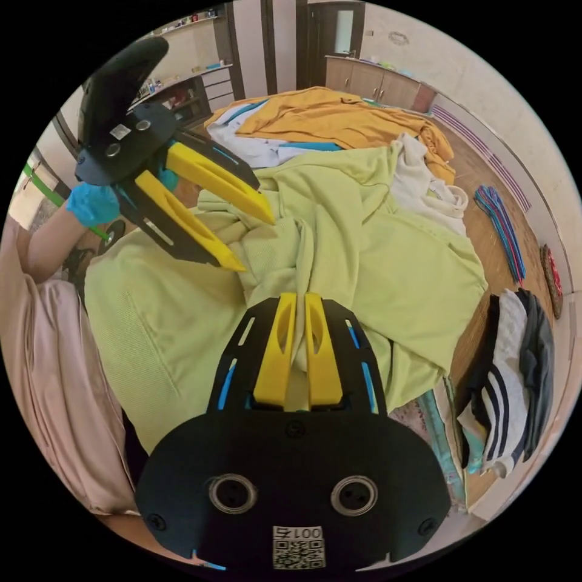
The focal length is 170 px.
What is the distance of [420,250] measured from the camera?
226 mm

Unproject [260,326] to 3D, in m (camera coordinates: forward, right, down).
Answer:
(0.088, -0.017, 0.017)

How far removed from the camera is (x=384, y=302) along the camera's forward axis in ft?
0.647

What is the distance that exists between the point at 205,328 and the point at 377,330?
8.38 inches

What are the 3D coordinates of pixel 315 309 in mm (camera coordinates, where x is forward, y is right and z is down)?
(100, 13, 8)

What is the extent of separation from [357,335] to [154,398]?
0.674 ft

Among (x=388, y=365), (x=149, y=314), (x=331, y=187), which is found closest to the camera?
(x=149, y=314)

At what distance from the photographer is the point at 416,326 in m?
0.191

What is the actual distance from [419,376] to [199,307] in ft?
1.056

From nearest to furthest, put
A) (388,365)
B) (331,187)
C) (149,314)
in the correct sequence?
(149,314) → (388,365) → (331,187)

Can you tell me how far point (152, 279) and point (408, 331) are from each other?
0.333 meters

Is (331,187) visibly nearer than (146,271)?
No

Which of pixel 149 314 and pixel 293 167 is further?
pixel 293 167

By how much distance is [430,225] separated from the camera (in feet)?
0.814

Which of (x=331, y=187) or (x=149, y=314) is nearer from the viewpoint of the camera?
(x=149, y=314)

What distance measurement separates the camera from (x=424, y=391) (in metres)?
0.189

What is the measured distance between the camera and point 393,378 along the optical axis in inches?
7.14

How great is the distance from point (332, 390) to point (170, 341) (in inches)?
7.60

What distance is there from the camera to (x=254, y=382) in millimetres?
63

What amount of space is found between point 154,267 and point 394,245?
33.3cm

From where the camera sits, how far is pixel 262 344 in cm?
7.9

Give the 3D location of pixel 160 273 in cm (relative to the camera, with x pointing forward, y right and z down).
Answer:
(17.3, -16.4, -2.7)

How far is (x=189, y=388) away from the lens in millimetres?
156
